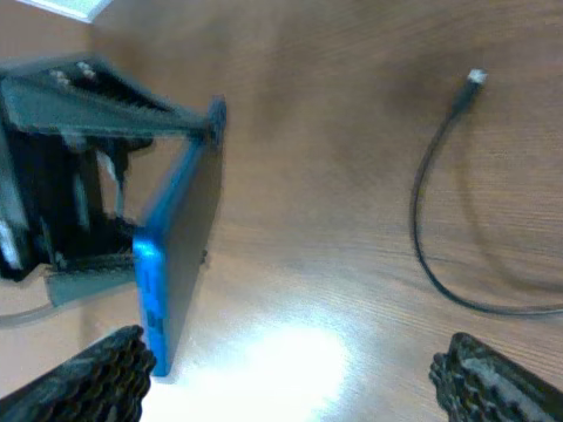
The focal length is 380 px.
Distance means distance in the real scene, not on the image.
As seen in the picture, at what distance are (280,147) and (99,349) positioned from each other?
310 millimetres

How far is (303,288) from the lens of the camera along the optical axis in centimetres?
34.8

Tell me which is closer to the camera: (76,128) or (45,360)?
(76,128)

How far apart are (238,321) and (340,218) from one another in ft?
0.60

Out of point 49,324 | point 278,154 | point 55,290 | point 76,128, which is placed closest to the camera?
point 76,128

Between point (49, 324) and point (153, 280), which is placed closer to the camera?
point (153, 280)

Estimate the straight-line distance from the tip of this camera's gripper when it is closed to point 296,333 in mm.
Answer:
271

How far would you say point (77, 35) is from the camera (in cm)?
83.8

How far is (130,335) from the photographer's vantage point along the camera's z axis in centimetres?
8.9

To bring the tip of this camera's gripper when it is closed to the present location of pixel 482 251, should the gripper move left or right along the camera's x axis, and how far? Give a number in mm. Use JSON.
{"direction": "right", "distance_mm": 122}

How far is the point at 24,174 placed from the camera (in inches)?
6.86

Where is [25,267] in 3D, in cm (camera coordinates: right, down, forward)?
(-13.2, 2.9, 20.1)

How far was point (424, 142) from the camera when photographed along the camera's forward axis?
262mm

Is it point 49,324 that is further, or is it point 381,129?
point 49,324

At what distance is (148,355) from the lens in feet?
0.32

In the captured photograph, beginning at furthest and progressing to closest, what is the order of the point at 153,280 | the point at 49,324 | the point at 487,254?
the point at 49,324, the point at 487,254, the point at 153,280

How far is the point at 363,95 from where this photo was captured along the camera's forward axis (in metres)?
0.30

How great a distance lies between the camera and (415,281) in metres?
0.27

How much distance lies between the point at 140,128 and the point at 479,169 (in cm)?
19.8

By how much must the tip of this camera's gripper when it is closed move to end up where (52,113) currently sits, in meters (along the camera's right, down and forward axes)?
(-0.098, -0.075, 0.065)

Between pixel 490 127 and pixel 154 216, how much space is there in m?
0.21

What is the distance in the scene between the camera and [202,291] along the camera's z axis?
47.8 cm

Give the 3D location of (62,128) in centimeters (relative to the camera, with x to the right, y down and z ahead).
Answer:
(-9.2, -3.5, 16.3)

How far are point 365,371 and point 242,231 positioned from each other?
19.3cm

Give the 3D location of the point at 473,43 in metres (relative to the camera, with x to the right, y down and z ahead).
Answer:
(0.124, -0.108, 0.238)

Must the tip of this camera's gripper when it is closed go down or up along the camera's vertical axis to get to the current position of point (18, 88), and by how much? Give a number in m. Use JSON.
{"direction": "up", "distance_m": 0.083}

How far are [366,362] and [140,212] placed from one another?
0.46 metres
